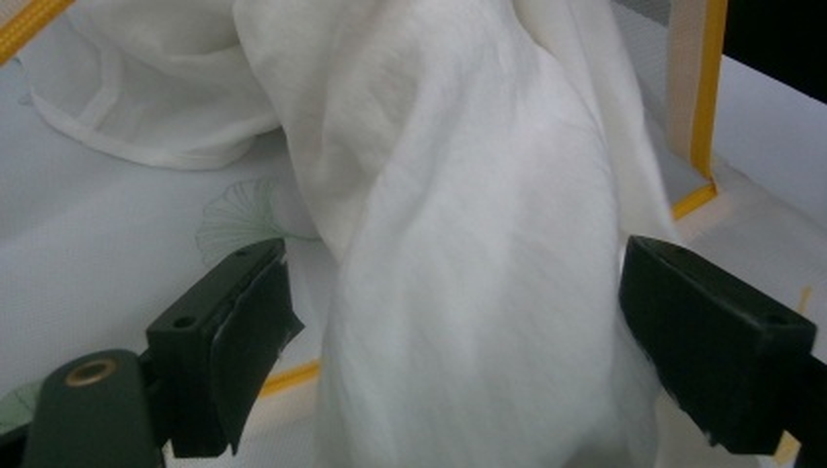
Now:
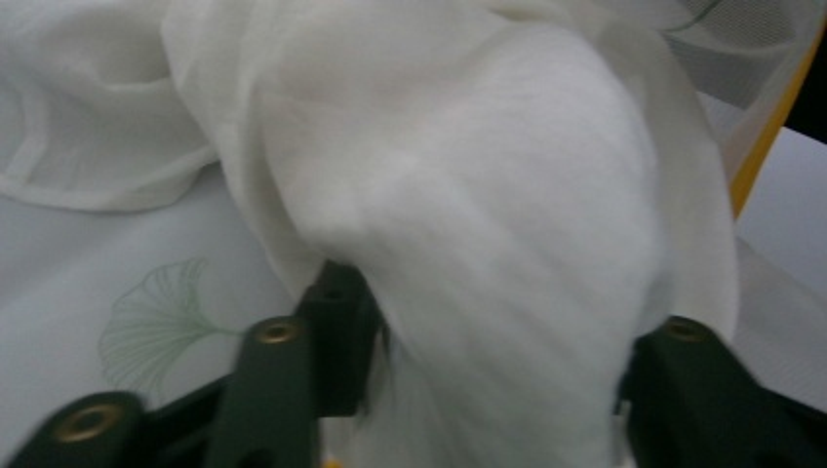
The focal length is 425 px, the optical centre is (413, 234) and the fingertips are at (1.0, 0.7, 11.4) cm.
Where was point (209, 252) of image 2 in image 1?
[276, 174]
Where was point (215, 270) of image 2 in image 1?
[284, 187]
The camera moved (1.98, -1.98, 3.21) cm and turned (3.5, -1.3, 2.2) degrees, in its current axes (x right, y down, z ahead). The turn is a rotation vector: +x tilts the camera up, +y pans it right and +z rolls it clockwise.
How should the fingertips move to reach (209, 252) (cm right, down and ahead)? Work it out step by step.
In image 1: (276, 174)
Lens distortion: small
Corrected for the turn = (276, 174) rotated by (-3.5, 1.3, -2.2) degrees = (286, 206)
Shift in x = 286 - 209 = 77 px
Pixels from centre = 286 - 413 = -127 px
Depth = (focal length * move right - pixels from centre * move ahead) / shift = (425 * 1.98 - (-127) * 3.21) / 77 = (841.5 - (-407.67)) / 77 = 1249.17 / 77 = 16.2 cm
Right of the camera = (x - centre x) * depth / focal length = (209 - 413) * 16.2 / 425 = -7.8 cm
Down from the camera = (y - centre y) * depth / focal length = (252 - 234) * 16.2 / 425 = 0.7 cm
Offset = (right, down, depth) - fingertips = (-7.8, 0.7, 16.2) - (1.0, 0.7, 11.4) = (-8.8, 0.0, 4.8) cm
Would the fingertips close on that exact spot? no
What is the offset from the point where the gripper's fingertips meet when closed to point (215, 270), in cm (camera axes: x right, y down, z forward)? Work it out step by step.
In image 1: (284, 187)
Lens distortion: small
Corrected for the turn = (284, 187) rotated by (-3.5, 1.3, -2.2) degrees = (294, 218)
Shift in x = 294 - 215 = 79 px
Pixels from centre = 294 - 413 = -119 px
Depth = (focal length * move right - pixels from centre * move ahead) / shift = (425 * 1.98 - (-119) * 3.21) / 79 = (841.5 - (-381.99)) / 79 = 1223.49 / 79 = 15.5 cm
Right of the camera = (x - centre x) * depth / focal length = (215 - 413) * 15.5 / 425 = -7.2 cm
Down from the camera = (y - centre y) * depth / focal length = (270 - 234) * 15.5 / 425 = 1.3 cm
Offset = (right, down, depth) - fingertips = (-7.2, 1.3, 15.5) - (1.0, 0.7, 11.4) = (-8.2, 0.6, 4.1) cm
Would the fingertips close on that exact spot? no
